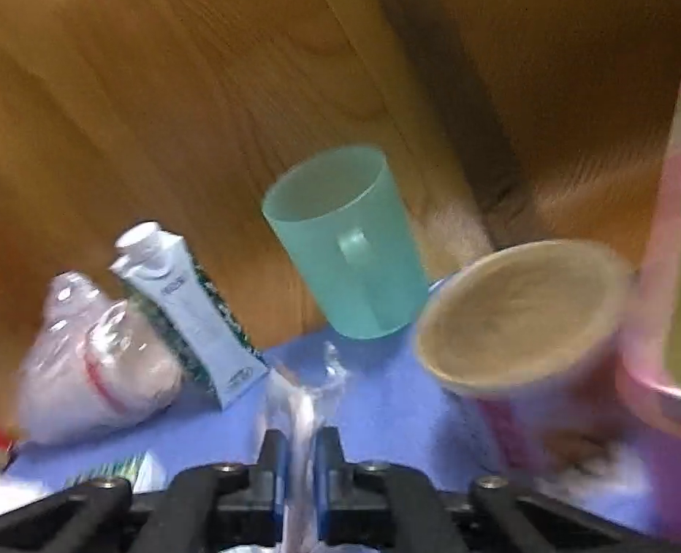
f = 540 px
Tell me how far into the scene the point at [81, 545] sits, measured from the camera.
0.062 m

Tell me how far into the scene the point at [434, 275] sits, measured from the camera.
0.361 m

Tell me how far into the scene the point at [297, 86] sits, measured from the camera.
0.372 m

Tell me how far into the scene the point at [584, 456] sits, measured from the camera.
0.179 m

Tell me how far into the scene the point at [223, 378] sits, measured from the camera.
0.354 m

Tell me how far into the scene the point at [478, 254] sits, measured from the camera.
0.371 m

